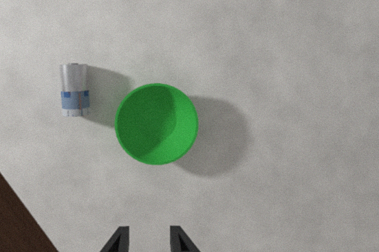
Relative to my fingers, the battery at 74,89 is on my left.
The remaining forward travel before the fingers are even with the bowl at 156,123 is 26.1 centimeters.
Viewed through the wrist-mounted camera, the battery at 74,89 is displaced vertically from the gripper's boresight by 3.1 centimeters up.
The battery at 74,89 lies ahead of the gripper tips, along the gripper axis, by 23.5 centimeters.
